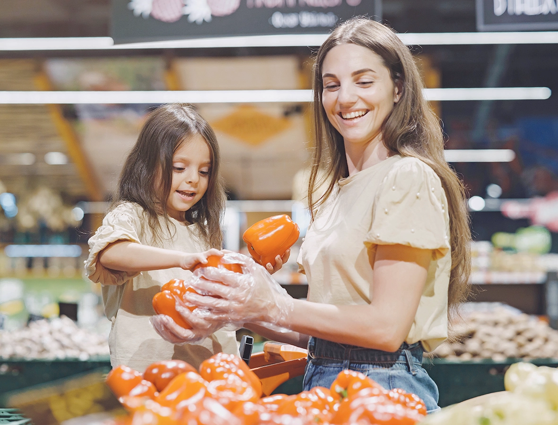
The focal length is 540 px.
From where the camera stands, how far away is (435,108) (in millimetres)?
6570

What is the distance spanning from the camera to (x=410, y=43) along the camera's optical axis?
15.7 feet

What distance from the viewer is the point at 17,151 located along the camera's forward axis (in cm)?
816

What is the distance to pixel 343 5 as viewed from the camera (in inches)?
118

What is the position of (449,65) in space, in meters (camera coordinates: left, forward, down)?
(-2.27, 7.16, -1.97)

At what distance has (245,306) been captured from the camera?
4.40ft

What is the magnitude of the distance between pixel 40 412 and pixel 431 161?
3.69 feet

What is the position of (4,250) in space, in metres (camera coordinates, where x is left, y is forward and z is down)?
(4.15, 8.11, 0.58)

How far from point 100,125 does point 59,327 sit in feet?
13.3

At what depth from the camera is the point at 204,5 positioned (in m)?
3.07

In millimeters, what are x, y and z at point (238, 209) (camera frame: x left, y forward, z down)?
(682, 9039, -44)

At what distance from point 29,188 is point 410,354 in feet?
28.0

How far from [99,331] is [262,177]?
15.8 ft

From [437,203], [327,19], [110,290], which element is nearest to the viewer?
[437,203]

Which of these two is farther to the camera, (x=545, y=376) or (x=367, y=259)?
(x=367, y=259)

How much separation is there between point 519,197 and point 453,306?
32.2 ft

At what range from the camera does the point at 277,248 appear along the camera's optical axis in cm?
182

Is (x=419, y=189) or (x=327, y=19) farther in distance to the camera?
(x=327, y=19)

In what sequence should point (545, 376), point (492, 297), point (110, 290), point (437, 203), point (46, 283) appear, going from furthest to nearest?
point (46, 283) > point (492, 297) > point (110, 290) > point (437, 203) > point (545, 376)

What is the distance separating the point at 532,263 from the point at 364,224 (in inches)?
214

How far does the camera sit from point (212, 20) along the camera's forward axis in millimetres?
3057

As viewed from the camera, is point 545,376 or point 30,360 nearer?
point 545,376

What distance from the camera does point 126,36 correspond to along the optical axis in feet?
10.0
